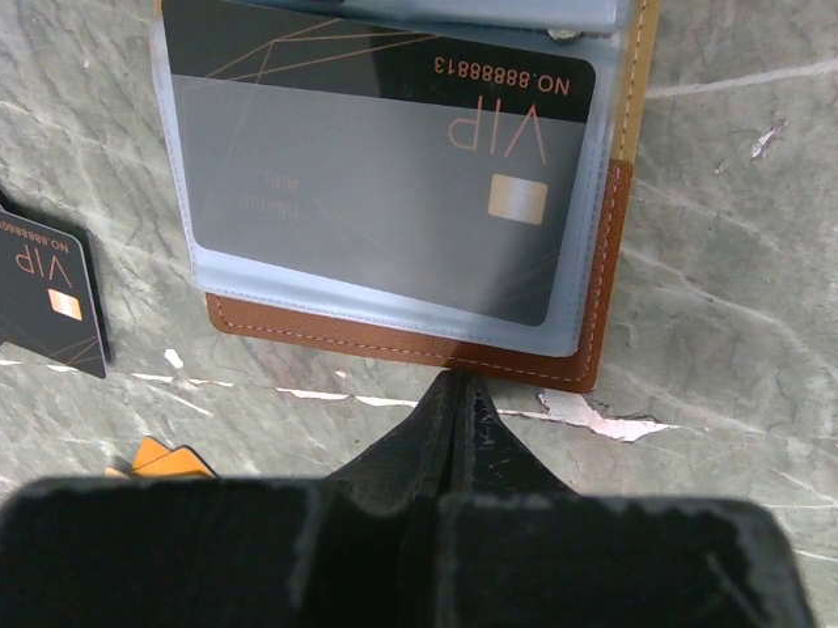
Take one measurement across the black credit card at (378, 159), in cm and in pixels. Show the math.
Real span ≈ 8.4 cm
Opposite edges: (178, 123), (571, 195)
Span in pixels = √((571 − 178)² + (195 − 123)²) = 400 px
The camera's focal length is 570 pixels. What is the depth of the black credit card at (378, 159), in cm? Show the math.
Distance = focal length × real span / span in pixels = 570 × 8.4 / 400 = 12.0 cm
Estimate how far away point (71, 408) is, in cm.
21.2
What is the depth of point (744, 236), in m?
0.11
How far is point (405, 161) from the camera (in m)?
0.11
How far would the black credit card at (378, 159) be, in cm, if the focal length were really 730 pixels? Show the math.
Distance = focal length × real span / span in pixels = 730 × 8.4 / 400 = 15.3 cm
